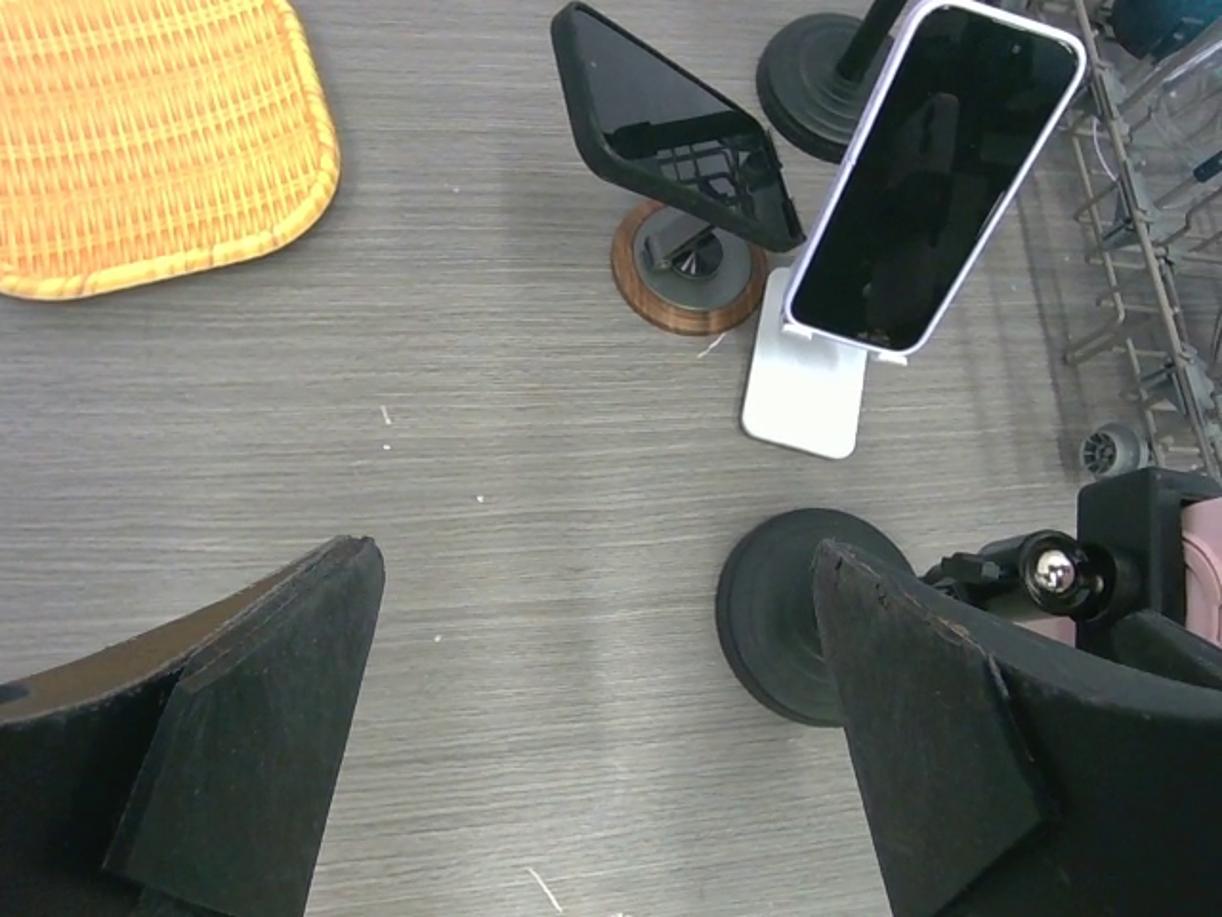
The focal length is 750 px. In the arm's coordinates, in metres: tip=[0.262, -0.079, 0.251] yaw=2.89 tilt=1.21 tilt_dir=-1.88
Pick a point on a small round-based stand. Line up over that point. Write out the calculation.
Small round-based stand: at (690, 276)
Going straight down, the gripper lands at: (535, 651)
Error right in the picture: about 0.082 m
Error up in the picture: about 0.208 m
Picture right, in the arm's axes = (cos(yaw), sin(yaw)) = (cos(2.89), sin(2.89)) = (-0.969, 0.249)
Picture up, in the arm's axes = (-sin(yaw), cos(yaw)) = (-0.249, -0.969)
Move = error right * picture right + error up * picture up = 0.082 * (-0.969, 0.249) + 0.208 * (-0.249, -0.969) = (-0.131, -0.181) m
New position = tip + move = (0.262, -0.079) + (-0.131, -0.181) = (0.131, -0.260) m
Distance to move = sqrt((-0.131)^2 + (-0.181)^2) = 0.223 m
Lined up before moving (within 0.02 m)? 0.223 >= 0.02, so no
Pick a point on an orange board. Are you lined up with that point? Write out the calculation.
Orange board: at (167, 132)
Going straight down, the gripper lands at: (535, 651)
Error right in the picture: about -0.213 m
Error up in the picture: about 0.277 m
Picture right, in the arm's axes = (cos(yaw), sin(yaw)) = (cos(2.89), sin(2.89)) = (-0.969, 0.249)
Picture up, in the arm's axes = (-sin(yaw), cos(yaw)) = (-0.249, -0.969)
Move = error right * picture right + error up * picture up = -0.213 * (-0.969, 0.249) + 0.277 * (-0.249, -0.969) = (0.137, -0.321) m
New position = tip + move = (0.262, -0.079) + (0.137, -0.321) = (0.399, -0.400) m
Distance to move = sqrt(0.137^2 + (-0.321)^2) = 0.349 m
Lined up (within 0.02 m)? 0.349 >= 0.02, so no
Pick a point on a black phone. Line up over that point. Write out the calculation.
Black phone: at (978, 81)
Going straight down, the gripper lands at: (535, 651)
Error right in the picture: about 0.165 m
Error up in the picture: about 0.212 m
Picture right, in the arm's axes = (cos(yaw), sin(yaw)) = (cos(2.89), sin(2.89)) = (-0.969, 0.249)
Picture up, in the arm's axes = (-sin(yaw), cos(yaw)) = (-0.249, -0.969)
Move = error right * picture right + error up * picture up = 0.165 * (-0.969, 0.249) + 0.212 * (-0.249, -0.969) = (-0.213, -0.164) m
New position = tip + move = (0.262, -0.079) + (-0.213, -0.164) = (0.049, -0.243) m
Distance to move = sqrt((-0.213)^2 + (-0.164)^2) = 0.269 m
Lined up before moving (within 0.02 m)? 0.269 >= 0.02, so no
